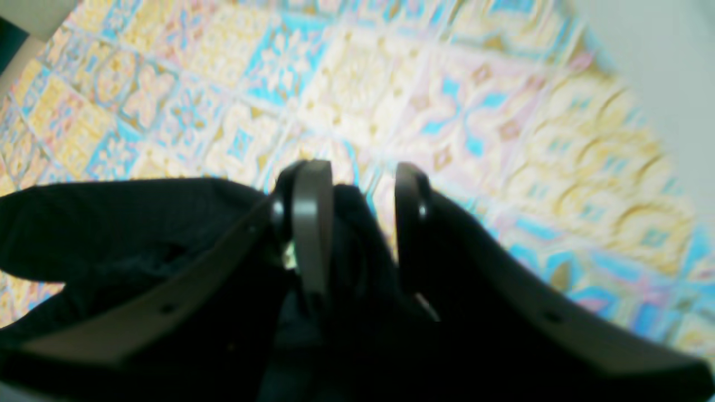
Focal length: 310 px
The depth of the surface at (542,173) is 0.180 m.
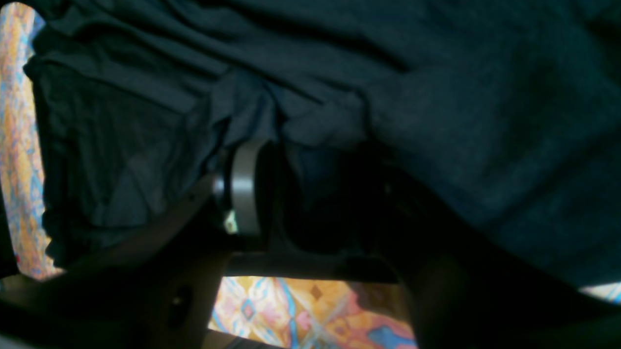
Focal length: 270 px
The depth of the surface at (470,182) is 0.105 m.
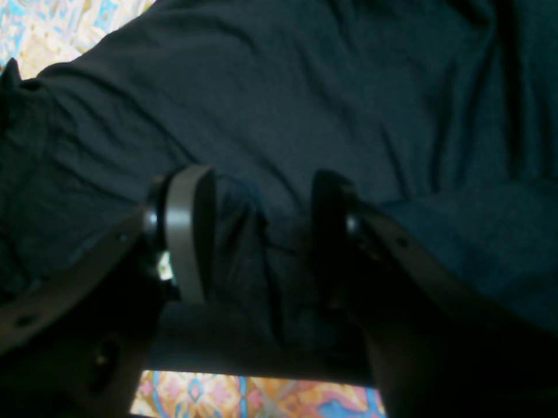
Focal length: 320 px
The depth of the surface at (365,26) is 0.179 m.
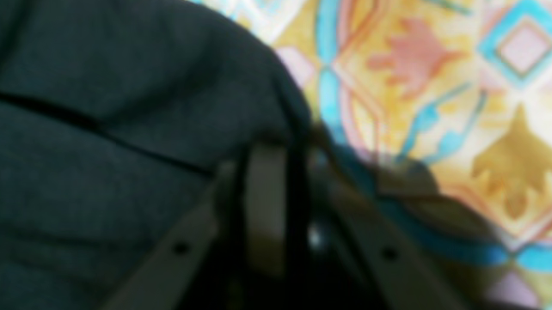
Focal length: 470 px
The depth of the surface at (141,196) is 0.141 m.
